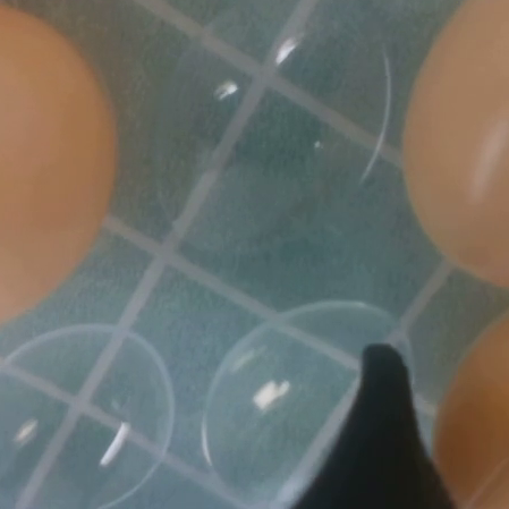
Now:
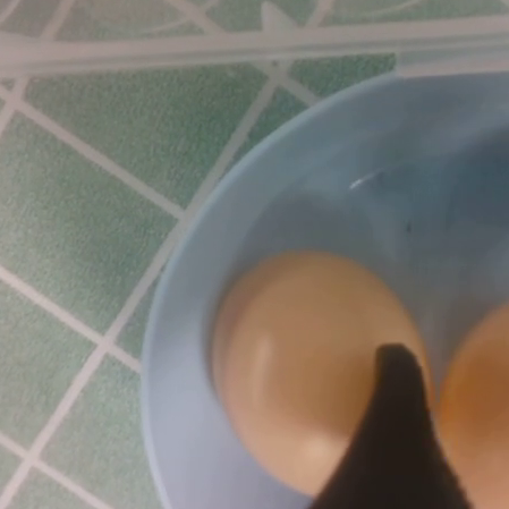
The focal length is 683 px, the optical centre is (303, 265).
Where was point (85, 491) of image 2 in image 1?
out of view
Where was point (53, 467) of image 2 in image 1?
out of view
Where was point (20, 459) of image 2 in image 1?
out of view
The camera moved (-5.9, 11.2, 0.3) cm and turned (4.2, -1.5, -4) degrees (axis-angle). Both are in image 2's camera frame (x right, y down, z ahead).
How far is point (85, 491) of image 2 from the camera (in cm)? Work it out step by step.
Match in image 1: out of view, so can't triangulate
Estimated depth ≈ 18.3 cm
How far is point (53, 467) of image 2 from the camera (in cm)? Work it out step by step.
Match in image 1: out of view, so can't triangulate
Estimated depth ≈ 18.2 cm
